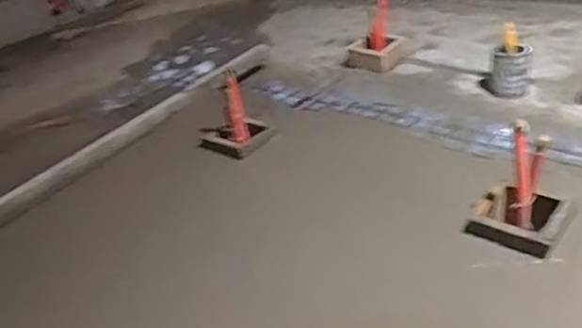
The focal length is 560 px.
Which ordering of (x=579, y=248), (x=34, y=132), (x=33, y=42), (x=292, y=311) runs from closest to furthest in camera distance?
1. (x=579, y=248)
2. (x=292, y=311)
3. (x=34, y=132)
4. (x=33, y=42)

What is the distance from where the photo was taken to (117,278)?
1438mm

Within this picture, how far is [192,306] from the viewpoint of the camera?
143.8cm

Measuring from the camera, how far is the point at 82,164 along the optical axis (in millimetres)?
1458

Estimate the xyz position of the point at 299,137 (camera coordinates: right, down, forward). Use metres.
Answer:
(0.021, -0.070, 1.468)

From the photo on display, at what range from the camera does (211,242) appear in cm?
144.7

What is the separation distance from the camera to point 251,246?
146.0cm

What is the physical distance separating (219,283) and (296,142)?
1.373 feet

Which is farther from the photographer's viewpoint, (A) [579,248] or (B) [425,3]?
(B) [425,3]

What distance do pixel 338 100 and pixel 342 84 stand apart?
0.205m

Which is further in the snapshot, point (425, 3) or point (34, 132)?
point (425, 3)

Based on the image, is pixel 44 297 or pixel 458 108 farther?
pixel 458 108

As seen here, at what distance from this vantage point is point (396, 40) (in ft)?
6.165

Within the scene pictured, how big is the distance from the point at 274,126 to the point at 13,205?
0.679m

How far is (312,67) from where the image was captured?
6.289 feet

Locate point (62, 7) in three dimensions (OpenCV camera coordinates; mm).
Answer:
(-1046, -718, 2570)

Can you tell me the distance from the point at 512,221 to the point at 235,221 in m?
0.683

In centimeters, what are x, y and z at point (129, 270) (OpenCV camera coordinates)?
(-41.3, 27.1, 143.3)

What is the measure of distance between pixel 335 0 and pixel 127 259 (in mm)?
1738

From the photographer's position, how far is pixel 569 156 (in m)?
1.287

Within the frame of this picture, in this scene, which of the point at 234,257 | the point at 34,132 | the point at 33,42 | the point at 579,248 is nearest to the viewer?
the point at 579,248

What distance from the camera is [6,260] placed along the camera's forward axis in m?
1.368

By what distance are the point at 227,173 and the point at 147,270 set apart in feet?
1.089
